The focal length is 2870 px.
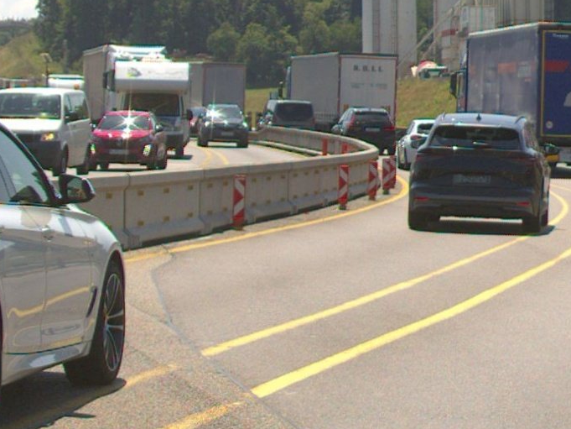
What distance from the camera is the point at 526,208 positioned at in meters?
37.9

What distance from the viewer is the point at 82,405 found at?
1439cm

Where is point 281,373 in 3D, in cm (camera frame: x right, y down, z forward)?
(-2, 89, 1631)

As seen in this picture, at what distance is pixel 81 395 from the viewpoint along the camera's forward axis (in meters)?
14.7

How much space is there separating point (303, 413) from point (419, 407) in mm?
730

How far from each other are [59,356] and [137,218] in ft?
53.1

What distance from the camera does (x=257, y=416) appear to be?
1413cm

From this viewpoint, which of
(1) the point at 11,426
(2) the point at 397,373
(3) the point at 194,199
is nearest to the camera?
(1) the point at 11,426

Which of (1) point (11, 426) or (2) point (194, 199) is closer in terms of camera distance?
(1) point (11, 426)

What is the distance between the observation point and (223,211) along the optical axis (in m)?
34.4

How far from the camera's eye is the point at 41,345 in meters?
13.5

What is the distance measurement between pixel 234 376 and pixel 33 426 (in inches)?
106

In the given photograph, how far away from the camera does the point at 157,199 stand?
31.4m

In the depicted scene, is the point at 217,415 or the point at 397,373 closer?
the point at 217,415

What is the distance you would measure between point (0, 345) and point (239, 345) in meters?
5.53

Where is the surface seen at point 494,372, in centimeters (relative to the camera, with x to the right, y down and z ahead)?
(123, 92, 1686)

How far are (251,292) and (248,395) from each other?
866 cm

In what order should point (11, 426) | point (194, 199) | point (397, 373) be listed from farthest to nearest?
1. point (194, 199)
2. point (397, 373)
3. point (11, 426)

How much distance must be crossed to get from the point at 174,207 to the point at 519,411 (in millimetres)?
17831

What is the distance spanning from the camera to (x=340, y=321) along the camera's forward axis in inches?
818

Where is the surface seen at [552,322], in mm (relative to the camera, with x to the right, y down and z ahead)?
(1979, 801, 21318)

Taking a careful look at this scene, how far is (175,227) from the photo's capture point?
3190 cm
